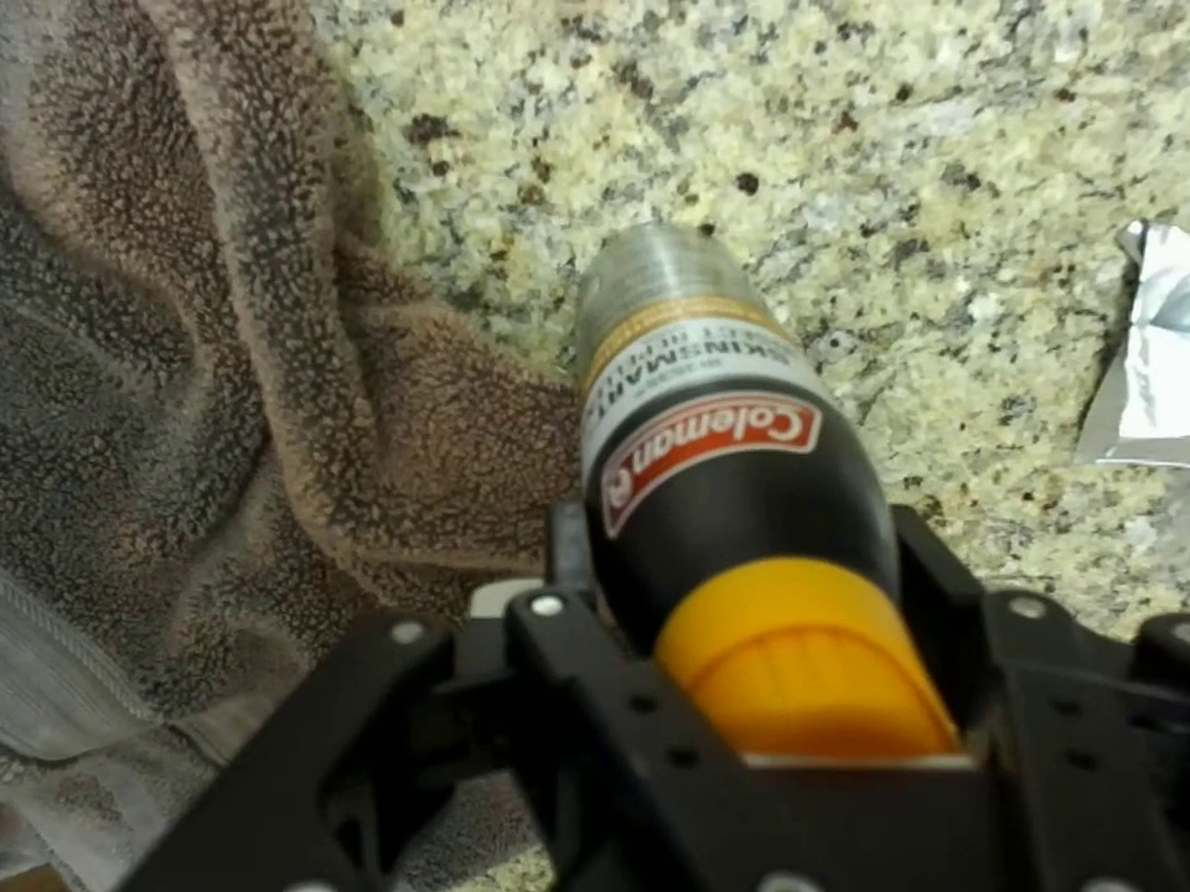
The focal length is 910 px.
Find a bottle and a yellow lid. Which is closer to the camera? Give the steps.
Bottle: at (738, 512), depth: about 13.1 cm
Yellow lid: at (787, 654), depth: about 10.9 cm
Depths: 10.9 < 13.1
Closer to the camera: yellow lid
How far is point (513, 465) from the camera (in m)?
0.21
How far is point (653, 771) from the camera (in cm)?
8.6
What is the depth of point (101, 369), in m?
0.26
